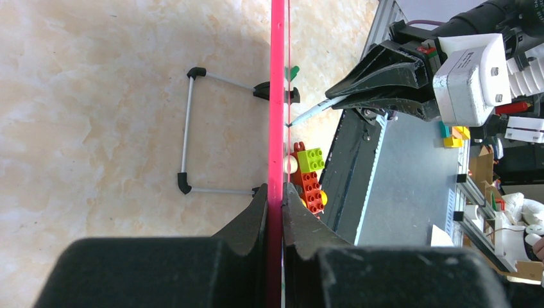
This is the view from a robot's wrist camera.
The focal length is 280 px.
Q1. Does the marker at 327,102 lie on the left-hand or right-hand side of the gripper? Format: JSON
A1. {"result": "right"}

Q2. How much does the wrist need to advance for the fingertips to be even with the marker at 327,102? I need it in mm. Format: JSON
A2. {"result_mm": 173}

